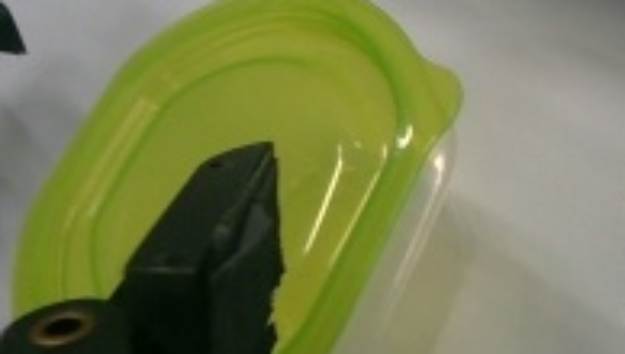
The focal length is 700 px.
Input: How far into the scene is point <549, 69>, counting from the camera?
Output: About 0.189 m
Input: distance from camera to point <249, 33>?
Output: About 0.180 m
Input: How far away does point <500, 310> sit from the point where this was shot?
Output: About 0.167 m
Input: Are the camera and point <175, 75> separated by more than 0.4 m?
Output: No
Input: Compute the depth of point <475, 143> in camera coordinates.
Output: About 0.193 m
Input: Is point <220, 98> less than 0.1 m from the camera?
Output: No
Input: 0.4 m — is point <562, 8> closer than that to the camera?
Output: Yes
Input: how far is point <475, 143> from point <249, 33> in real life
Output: About 0.068 m
